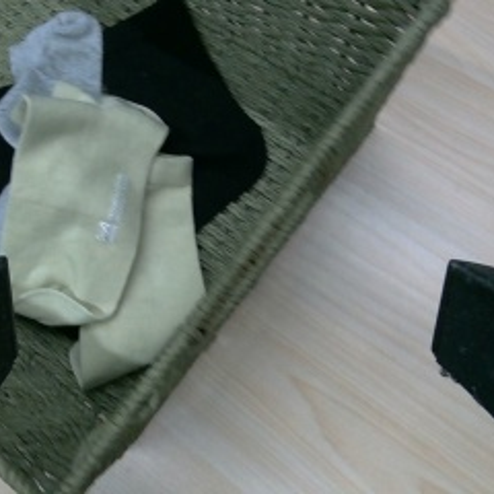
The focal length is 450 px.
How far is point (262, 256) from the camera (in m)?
0.18
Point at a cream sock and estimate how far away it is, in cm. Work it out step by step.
Position in the image: (89, 143)
Opposite edges: (39, 320), (95, 103)
Span in pixels = √((95 − 39)² + (320 − 103)²) = 224 px
Physical span ≈ 12.8 cm
Distance = focal length × physical span / span in pixels = 450 × 12.8 / 224 = 25.7 cm
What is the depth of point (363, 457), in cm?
24.7
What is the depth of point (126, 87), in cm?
30.1
